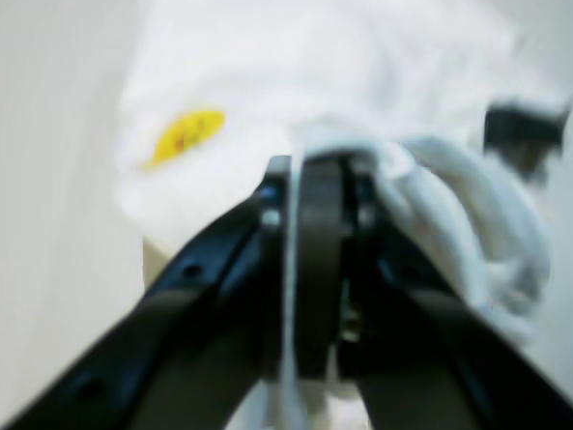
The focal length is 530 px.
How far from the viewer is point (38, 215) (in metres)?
0.279

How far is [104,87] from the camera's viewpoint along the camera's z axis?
1.047ft

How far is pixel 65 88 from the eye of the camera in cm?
31.8

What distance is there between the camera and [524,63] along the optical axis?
324mm

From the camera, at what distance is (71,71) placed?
325 mm

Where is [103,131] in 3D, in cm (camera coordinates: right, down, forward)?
(-10.3, -4.7, 30.4)

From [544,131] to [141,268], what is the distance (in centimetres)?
23.7

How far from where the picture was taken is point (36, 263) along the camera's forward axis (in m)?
0.268

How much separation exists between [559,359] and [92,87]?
11.57 inches

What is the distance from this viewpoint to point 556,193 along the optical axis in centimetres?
27.7

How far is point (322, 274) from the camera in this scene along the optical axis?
9.6 centimetres

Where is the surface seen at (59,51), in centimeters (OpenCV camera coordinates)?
(-13.9, -10.1, 33.3)

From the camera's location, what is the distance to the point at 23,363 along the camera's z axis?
0.804 ft

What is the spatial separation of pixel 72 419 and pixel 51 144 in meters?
0.272

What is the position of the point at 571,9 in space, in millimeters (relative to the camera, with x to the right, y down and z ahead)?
(195, -141, 347)
